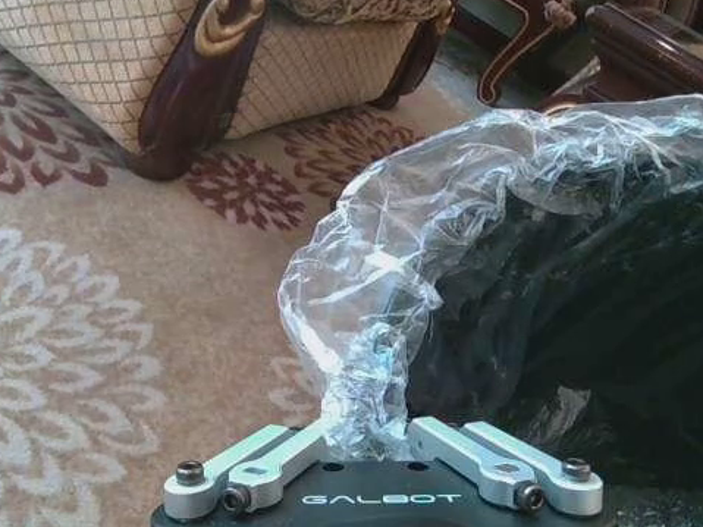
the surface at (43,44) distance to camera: 0.831m
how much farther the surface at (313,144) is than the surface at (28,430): 0.708m
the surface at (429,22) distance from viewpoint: 1.406m
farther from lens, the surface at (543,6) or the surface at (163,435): the surface at (543,6)
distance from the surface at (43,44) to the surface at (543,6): 1.524m
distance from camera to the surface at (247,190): 1.013m
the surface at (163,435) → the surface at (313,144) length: 0.791m
